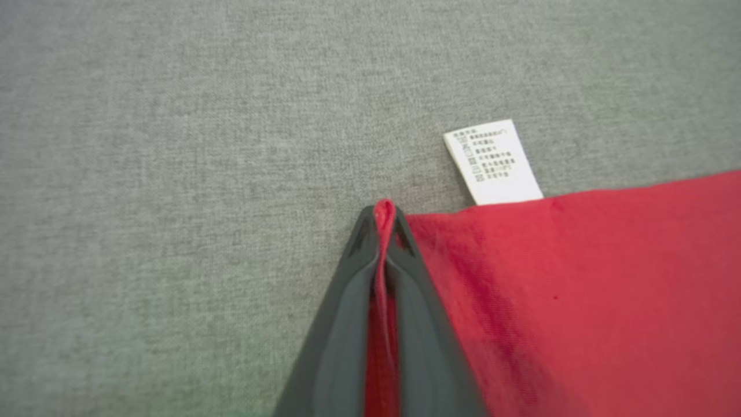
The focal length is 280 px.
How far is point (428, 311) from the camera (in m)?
0.066
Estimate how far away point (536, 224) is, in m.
0.093
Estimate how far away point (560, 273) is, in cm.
8.8
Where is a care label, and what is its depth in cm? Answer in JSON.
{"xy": [494, 162], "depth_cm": 9.6}
